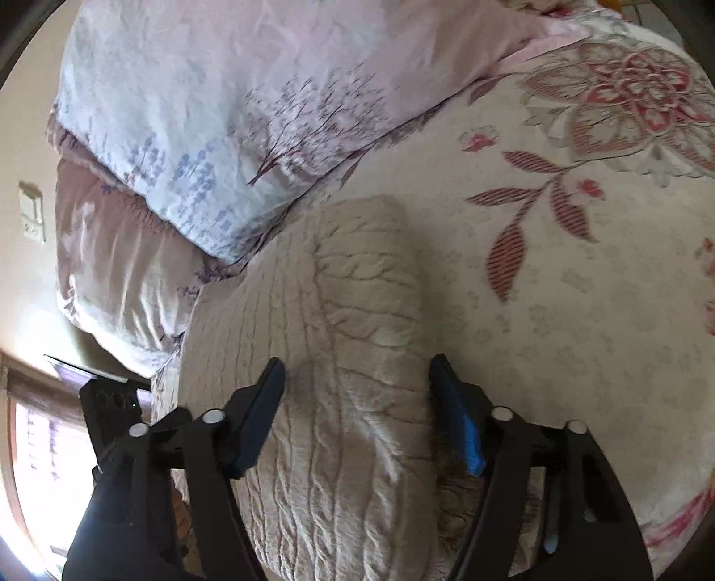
Of the two, the spot at pixel <436, 383> and the spot at pixel <377, 173>, the farther is the spot at pixel <377, 173>.
Ranking the spot at pixel <299, 436> and the spot at pixel <165, 437> by depth, the farther comes out as the spot at pixel <299, 436>.
Judging by eye, the spot at pixel <415, 90> is 16 cm from the camera.
Straight-line distance, the spot at pixel <165, 437> to the spot at pixel <120, 275>: 36 cm.
Of the spot at pixel <249, 115> and the spot at pixel <120, 275>, the camera is closer to the spot at pixel <249, 115>.
Taking depth into account, the spot at pixel <249, 115> and the spot at pixel <299, 436> are 21 cm apart.
